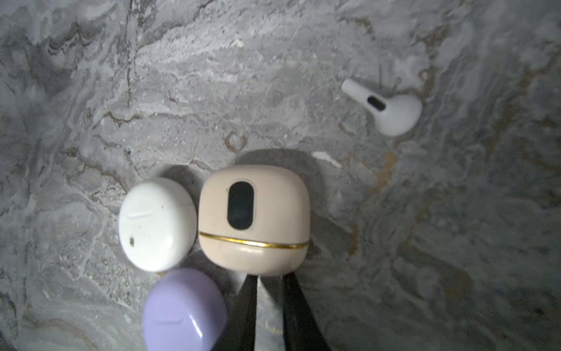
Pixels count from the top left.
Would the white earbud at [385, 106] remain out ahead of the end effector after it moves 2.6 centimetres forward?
Nope.
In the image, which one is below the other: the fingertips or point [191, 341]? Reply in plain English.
In the image, point [191, 341] is below the fingertips.
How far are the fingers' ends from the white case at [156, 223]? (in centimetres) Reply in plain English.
The gap between the jaw tips and the white case at [156, 223] is about 6.5 centimetres.
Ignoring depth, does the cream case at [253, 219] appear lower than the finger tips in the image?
Nope.
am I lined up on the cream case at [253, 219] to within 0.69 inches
Nope.
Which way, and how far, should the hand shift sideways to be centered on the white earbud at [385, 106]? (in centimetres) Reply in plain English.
Lining my fingers up with the white earbud at [385, 106] takes a sideways move of 4.4 centimetres to the right.
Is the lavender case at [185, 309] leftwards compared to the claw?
Yep.
